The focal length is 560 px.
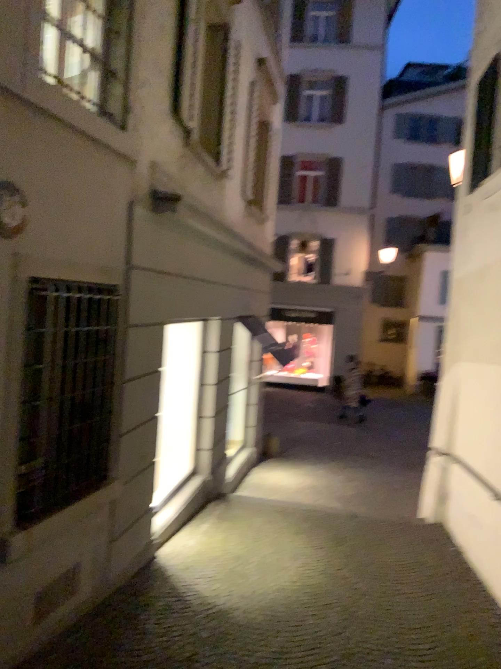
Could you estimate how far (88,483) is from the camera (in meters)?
3.83

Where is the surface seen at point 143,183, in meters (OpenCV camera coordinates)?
(-0.82, -1.12, 4.32)

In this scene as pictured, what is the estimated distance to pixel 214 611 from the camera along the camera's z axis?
4109 mm

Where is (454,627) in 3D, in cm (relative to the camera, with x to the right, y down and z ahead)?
(153, 224, 416)

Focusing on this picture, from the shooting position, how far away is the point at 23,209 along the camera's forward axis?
2.90m

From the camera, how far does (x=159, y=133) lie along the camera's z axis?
4551 millimetres

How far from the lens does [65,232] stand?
131 inches

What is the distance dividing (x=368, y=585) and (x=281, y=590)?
777 millimetres

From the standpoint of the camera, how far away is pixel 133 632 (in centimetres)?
369

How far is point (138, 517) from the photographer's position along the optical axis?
476 centimetres

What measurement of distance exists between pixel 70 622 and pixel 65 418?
1.37 m

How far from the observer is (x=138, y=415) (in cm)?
466

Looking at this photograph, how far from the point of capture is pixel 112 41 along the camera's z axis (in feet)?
12.7

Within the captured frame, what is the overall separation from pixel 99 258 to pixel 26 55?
131cm

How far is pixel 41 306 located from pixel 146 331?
160 centimetres

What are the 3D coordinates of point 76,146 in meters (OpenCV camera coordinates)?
(-1.05, -1.10, 3.38)
